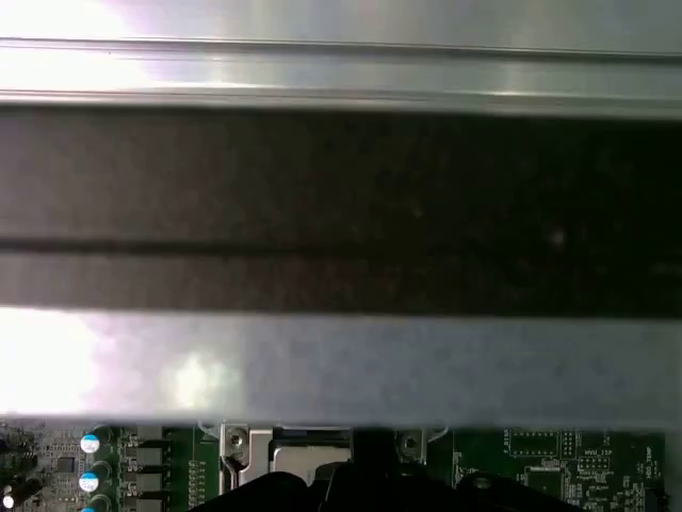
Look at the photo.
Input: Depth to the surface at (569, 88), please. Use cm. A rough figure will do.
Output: ~20 centimetres.
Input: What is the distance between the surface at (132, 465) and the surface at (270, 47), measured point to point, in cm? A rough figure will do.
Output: ~20 centimetres.
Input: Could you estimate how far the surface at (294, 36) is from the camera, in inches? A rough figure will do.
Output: ~8 inches.
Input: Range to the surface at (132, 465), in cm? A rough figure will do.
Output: ~17 centimetres.
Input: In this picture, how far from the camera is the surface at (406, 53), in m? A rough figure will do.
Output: ~0.20 metres.
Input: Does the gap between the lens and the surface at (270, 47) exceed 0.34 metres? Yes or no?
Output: No.
